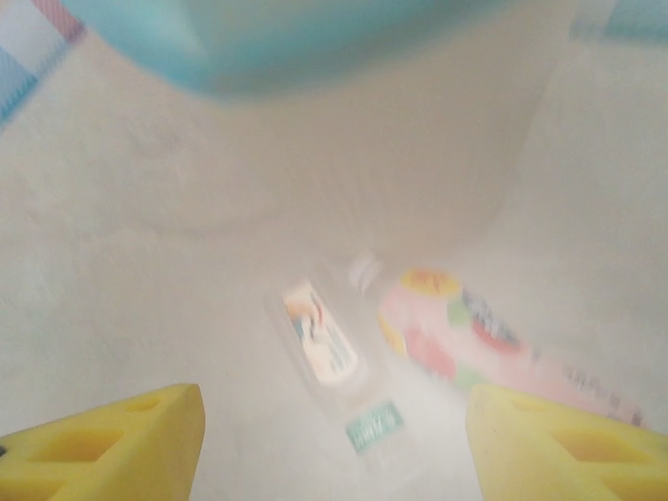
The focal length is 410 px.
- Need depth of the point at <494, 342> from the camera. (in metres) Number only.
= 0.260
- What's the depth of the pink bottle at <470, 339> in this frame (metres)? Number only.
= 0.261
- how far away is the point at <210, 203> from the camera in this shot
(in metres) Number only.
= 0.444
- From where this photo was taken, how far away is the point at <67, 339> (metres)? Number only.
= 0.415
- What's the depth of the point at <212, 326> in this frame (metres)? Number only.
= 0.381
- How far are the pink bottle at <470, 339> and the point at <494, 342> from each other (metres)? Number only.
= 0.015
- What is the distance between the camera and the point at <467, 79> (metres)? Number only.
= 0.169
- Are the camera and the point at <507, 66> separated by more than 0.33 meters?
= nope
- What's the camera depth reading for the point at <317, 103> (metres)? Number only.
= 0.165
